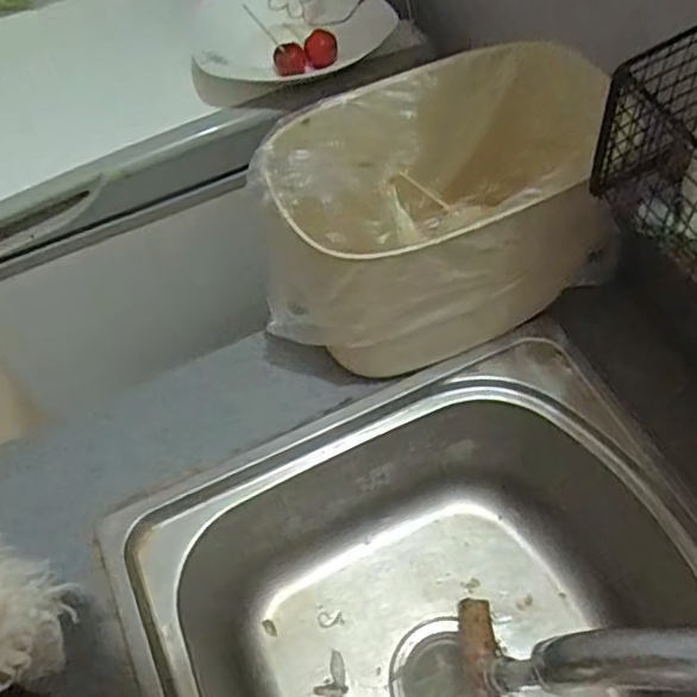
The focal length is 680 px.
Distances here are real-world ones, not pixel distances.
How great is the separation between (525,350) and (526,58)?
23.7 cm

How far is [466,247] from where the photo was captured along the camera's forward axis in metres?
0.442

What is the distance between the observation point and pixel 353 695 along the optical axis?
0.638 meters

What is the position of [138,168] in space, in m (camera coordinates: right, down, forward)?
(-0.205, -0.176, 0.663)

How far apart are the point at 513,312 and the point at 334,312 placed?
0.165 metres

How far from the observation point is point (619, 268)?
0.546 metres

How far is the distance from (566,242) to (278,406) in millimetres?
269

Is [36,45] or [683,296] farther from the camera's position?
[36,45]

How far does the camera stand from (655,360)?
0.558m

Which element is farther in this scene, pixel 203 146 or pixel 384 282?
pixel 203 146

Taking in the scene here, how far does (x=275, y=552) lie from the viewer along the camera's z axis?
681 millimetres

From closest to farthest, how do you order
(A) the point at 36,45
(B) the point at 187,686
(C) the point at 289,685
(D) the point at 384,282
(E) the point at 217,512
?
1. (D) the point at 384,282
2. (B) the point at 187,686
3. (E) the point at 217,512
4. (C) the point at 289,685
5. (A) the point at 36,45

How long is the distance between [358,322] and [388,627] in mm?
352

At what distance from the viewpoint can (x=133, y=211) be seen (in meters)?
0.693

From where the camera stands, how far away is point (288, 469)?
1.855ft

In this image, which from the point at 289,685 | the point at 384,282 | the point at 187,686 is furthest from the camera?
the point at 289,685

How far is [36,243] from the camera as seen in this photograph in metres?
0.668

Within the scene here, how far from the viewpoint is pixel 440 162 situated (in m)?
0.541

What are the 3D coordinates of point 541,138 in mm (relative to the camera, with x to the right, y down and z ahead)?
(157, -171, 551)

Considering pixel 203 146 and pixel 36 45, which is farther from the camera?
pixel 36 45

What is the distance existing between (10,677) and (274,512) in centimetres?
32.1

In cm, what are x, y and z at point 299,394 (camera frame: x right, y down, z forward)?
(-4.3, 4.0, 59.0)

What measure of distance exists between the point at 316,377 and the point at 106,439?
0.189 m
